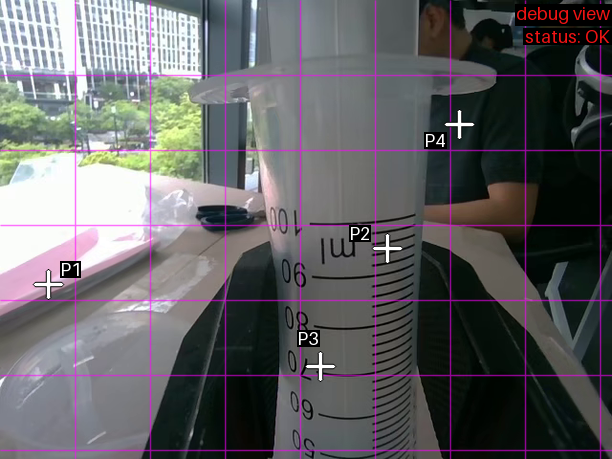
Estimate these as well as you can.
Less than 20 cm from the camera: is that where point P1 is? no
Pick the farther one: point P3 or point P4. I think point P4.
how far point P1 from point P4 My estimate is 75.7 cm.
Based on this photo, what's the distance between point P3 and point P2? It comes to 2.9 cm.
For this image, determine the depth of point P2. 7.1 cm or so.
